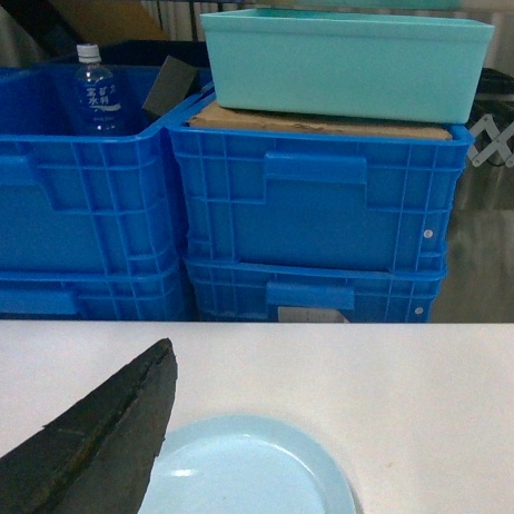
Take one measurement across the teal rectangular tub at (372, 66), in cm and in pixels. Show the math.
Physical span: about 29.9 cm
Edge pixels: (209, 56), (481, 73)
Span in pixels = sqrt((481 - 209)^2 + (73 - 56)^2) = 273 px
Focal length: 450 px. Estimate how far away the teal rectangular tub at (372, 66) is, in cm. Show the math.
Depth = focal length * physical span / span in pixels = 450 * 29.9 / 273 = 49.3 cm
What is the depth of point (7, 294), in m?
0.488
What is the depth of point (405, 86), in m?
0.485
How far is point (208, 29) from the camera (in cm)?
48.4
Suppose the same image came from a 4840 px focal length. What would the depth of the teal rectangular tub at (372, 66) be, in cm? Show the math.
Depth = focal length * physical span / span in pixels = 4840 * 29.9 / 273 = 530.1 cm
